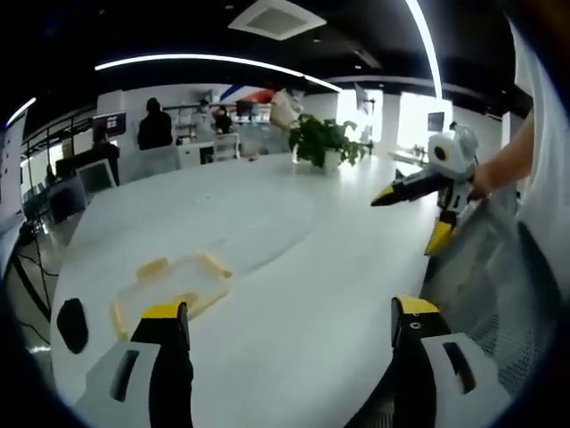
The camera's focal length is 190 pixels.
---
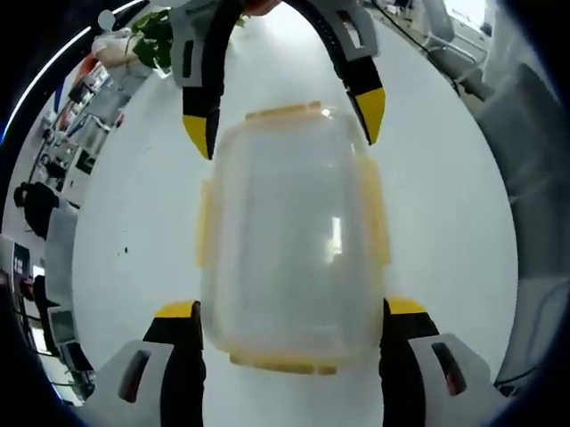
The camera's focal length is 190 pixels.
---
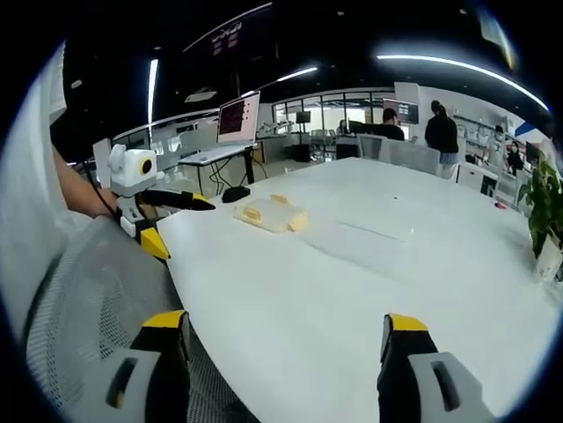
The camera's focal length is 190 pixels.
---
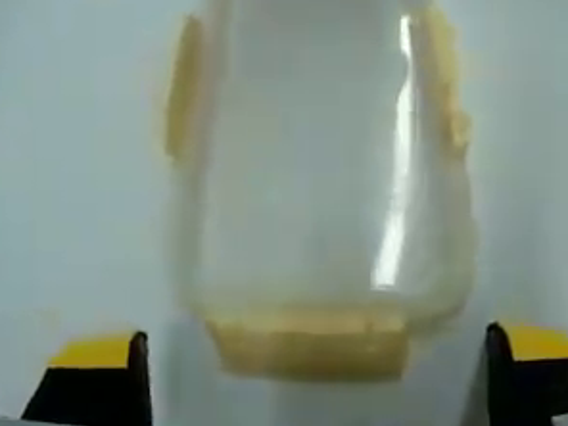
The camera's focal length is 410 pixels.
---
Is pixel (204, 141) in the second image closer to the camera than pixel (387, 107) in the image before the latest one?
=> Yes.
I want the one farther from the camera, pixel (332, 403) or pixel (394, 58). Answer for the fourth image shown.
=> Pixel (394, 58).
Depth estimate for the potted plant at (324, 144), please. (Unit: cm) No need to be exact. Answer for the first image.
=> ~78 centimeters.
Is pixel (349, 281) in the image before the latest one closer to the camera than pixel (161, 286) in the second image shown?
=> No.
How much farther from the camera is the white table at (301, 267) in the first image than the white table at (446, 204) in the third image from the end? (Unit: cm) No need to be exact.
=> 15 centimeters.
